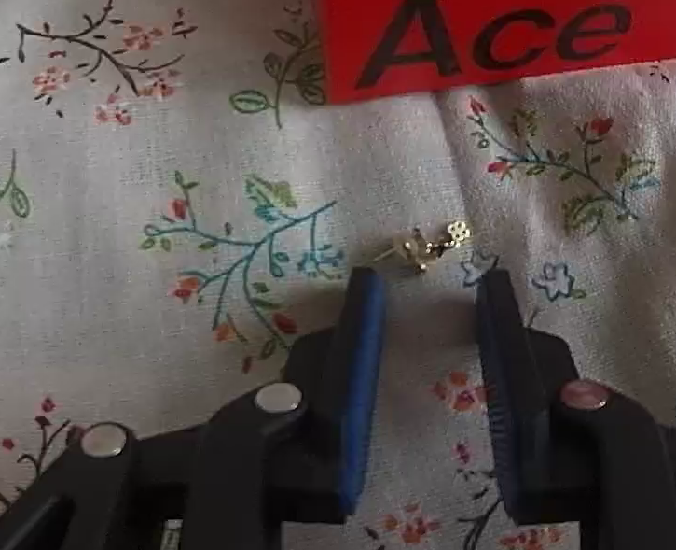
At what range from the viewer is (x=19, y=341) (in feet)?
0.39

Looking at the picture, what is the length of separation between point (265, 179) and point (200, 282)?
28 millimetres

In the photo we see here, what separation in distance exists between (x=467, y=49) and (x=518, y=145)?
0.03m

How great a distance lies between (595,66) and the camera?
139mm

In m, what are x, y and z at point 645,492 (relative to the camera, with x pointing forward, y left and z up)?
(0.059, -0.035, -0.028)

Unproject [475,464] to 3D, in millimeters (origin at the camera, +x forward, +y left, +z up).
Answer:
(110, -26, -39)

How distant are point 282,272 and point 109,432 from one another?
0.188ft

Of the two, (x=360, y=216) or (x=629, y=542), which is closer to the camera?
(x=629, y=542)

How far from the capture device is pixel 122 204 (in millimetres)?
129

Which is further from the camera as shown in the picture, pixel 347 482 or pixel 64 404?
pixel 64 404

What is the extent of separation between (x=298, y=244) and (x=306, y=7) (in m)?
0.07

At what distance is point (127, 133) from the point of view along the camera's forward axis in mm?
133

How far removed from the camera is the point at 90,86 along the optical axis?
136 millimetres

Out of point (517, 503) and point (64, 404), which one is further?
point (64, 404)

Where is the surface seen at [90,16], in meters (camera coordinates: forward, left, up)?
(0.143, 0.074, 0.069)

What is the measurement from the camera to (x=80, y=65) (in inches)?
5.41

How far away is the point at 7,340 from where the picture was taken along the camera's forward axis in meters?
0.12

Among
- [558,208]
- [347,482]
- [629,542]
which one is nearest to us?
[629,542]

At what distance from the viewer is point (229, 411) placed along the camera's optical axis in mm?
81

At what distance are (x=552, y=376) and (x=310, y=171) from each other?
0.240 ft

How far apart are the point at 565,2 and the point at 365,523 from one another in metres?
0.12

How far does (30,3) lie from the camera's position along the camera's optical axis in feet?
0.47

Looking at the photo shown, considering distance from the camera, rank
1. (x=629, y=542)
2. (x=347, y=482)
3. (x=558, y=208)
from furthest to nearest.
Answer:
1. (x=558, y=208)
2. (x=347, y=482)
3. (x=629, y=542)
